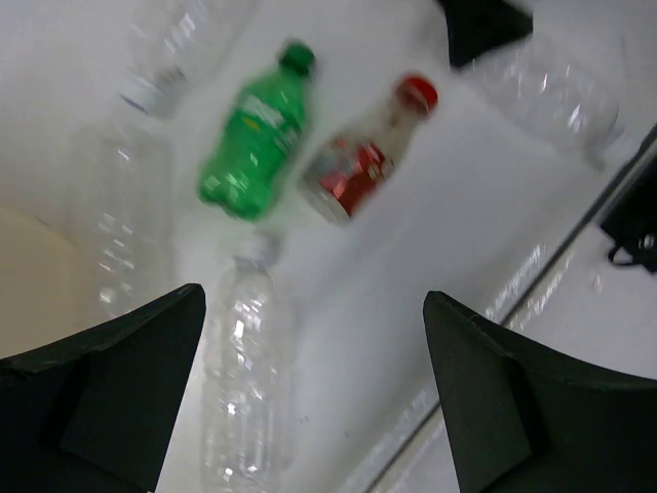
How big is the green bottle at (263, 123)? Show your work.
Real span ≈ 16.0 cm
Edges: (226, 211), (298, 42)
Span in pixels = √((298 − 226)² + (211 − 42)²) = 184 px
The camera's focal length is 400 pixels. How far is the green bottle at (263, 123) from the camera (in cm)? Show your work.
Depth = focal length × real span ÷ span in pixels = 400 × 16.0 ÷ 184 = 34.8 cm
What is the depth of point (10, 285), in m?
0.351
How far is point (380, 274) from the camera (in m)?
0.371
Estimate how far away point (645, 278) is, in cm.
38.0
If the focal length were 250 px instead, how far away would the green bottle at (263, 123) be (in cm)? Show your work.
Depth = focal length × real span ÷ span in pixels = 250 × 16.0 ÷ 184 = 21.7 cm
